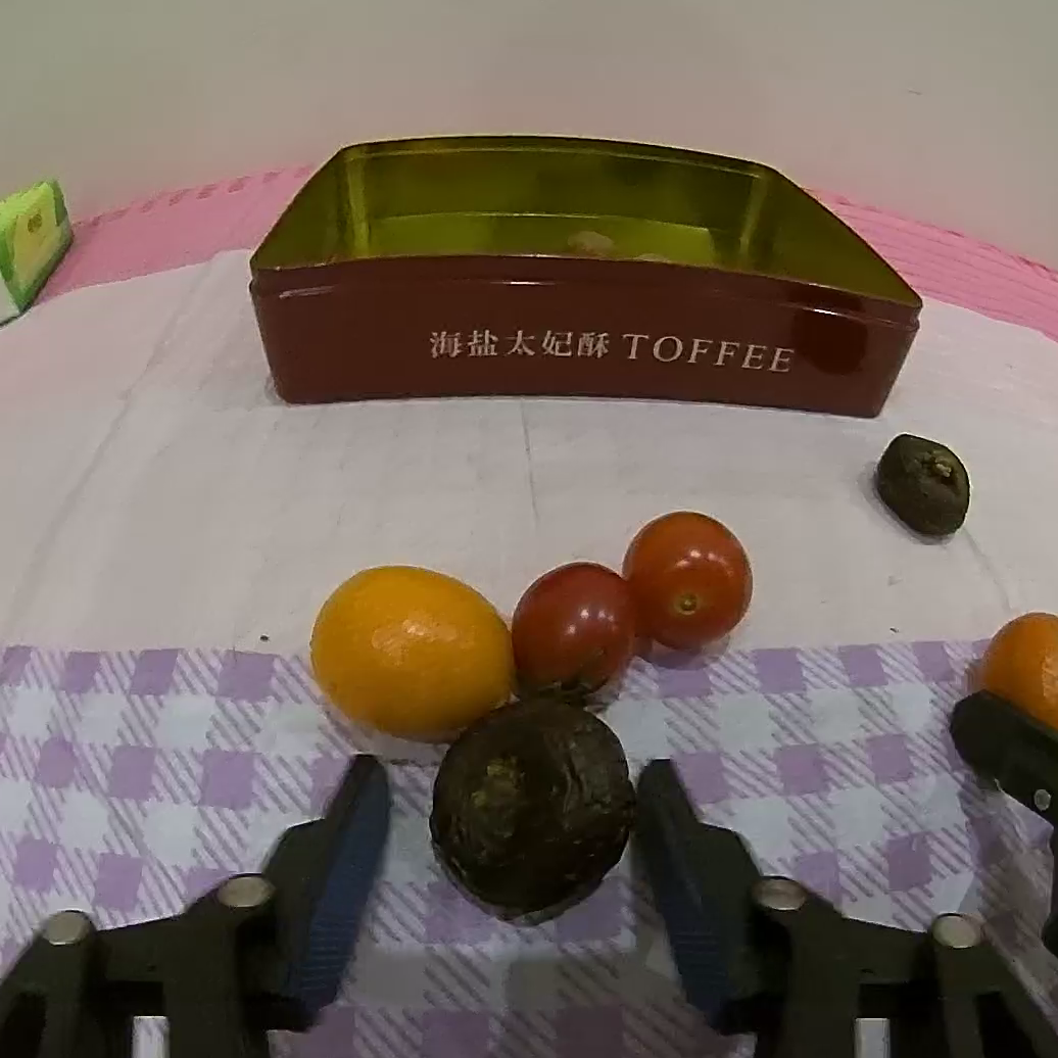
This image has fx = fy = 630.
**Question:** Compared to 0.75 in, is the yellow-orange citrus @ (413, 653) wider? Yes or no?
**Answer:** Yes

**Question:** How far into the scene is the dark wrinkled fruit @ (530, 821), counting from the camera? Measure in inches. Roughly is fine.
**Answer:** About 4 in

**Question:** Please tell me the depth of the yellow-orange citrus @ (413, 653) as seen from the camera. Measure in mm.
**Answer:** About 111 mm

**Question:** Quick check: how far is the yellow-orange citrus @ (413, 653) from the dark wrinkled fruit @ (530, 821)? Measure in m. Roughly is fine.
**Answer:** About 0.04 m

